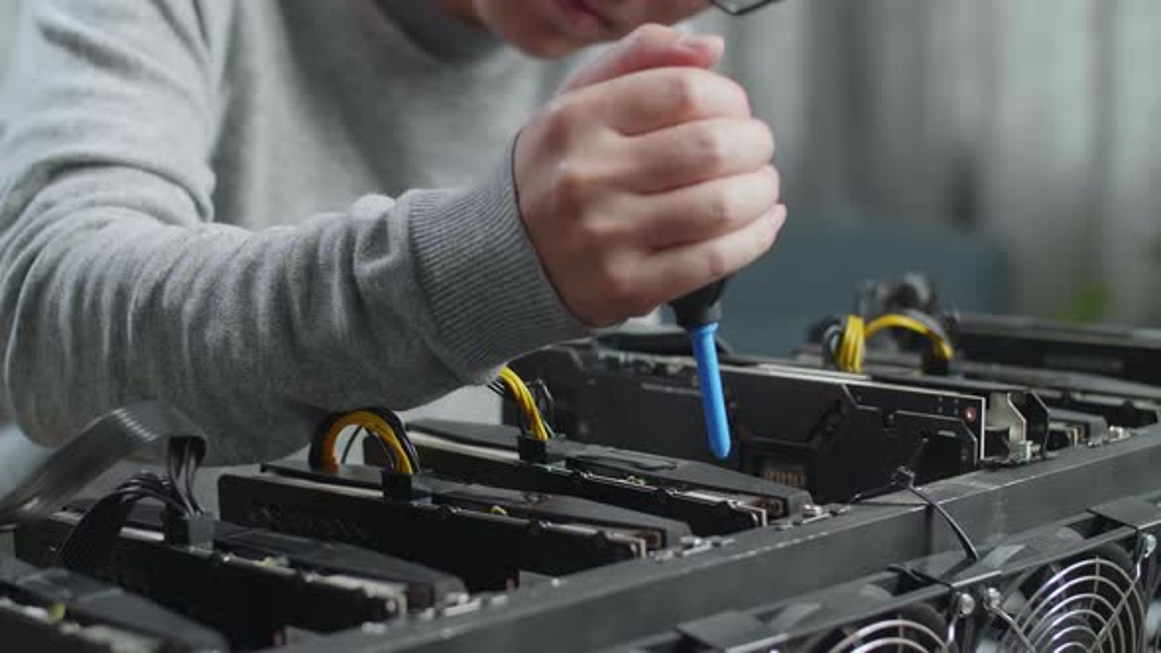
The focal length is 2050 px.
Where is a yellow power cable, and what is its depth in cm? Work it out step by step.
Location: (866, 331)
Opposite edges: (839, 343), (937, 333)
Size in the image = √((937 − 839)² + (343 − 333)²) = 99 px
Physical size ≈ 5.5 cm
Depth = focal length × physical size / size in the image = 2050 × 5.5 / 99 = 113.9 cm
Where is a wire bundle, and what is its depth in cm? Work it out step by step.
Location: (124, 500)
Opposite edges: (56, 565), (203, 453)
Size in the image = √((203 − 56)² + (565 − 453)²) = 185 px
Physical size ≈ 7.5 cm
Depth = focal length × physical size / size in the image = 2050 × 7.5 / 185 = 83.1 cm
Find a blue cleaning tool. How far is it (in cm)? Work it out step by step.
Location: (707, 358)
Opposite edges: (697, 292), (721, 459)
Size in the image = √((721 − 697)² + (459 − 292)²) = 169 px
Physical size ≈ 7.3 cm
Depth = focal length × physical size / size in the image = 2050 × 7.3 / 169 = 88.6 cm
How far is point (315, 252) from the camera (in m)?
0.96
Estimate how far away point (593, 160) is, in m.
0.83
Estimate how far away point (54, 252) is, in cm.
108.1
